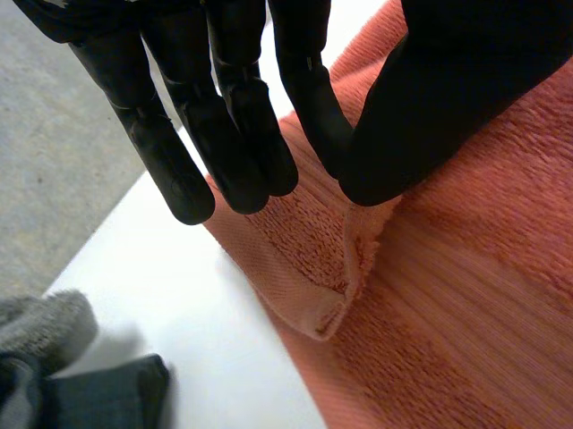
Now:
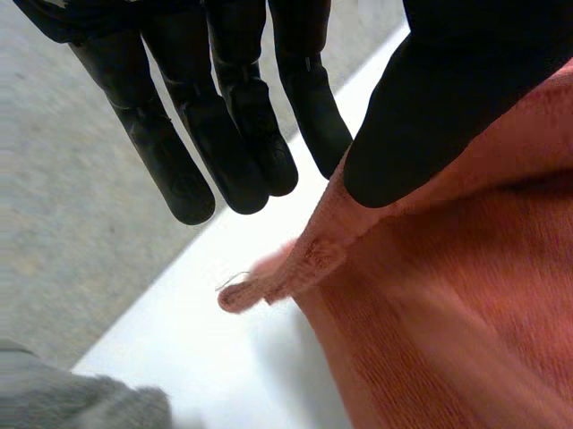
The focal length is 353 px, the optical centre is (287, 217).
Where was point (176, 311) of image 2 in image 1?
[116, 250]
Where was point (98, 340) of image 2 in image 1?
[44, 294]
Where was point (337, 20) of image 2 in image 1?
out of view
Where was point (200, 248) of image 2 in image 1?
[139, 191]
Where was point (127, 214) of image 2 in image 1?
[55, 163]
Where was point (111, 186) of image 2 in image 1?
[31, 132]
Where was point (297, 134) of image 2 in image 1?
hidden
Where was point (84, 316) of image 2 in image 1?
[24, 271]
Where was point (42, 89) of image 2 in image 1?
out of view
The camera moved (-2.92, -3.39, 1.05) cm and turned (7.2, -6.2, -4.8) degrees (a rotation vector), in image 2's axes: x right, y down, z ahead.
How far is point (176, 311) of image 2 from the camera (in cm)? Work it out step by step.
Match in image 1: (116, 250)
Lens distortion: small
Without the rotation = (116, 250) rotated by (-7.2, 6.2, 4.8) degrees = (155, 280)
Parallax in y = 280 − 311 = -31 px
Pixels from centre = 280 − 217 = 63 px
Depth = (focal length × move down − pixels from centre × move ahead) ÷ parallax = (353 × (-3.39) − 63 × 1.05) ÷ (-31) = (-1196.67 − 66.15) ÷ (-31) = -1262.82 ÷ (-31) = 40.7 cm
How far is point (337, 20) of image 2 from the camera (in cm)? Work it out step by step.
Match in image 1: out of view, so can't triangulate
Depth by eye ≈ 66.6 cm
